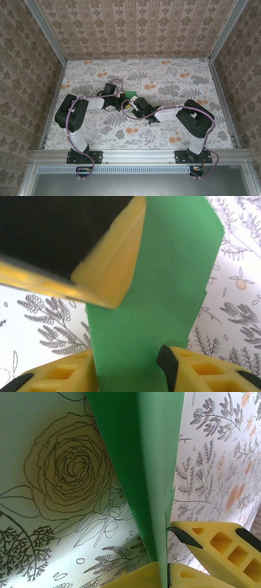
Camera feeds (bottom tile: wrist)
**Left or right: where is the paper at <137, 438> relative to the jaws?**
left

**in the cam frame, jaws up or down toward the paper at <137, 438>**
up

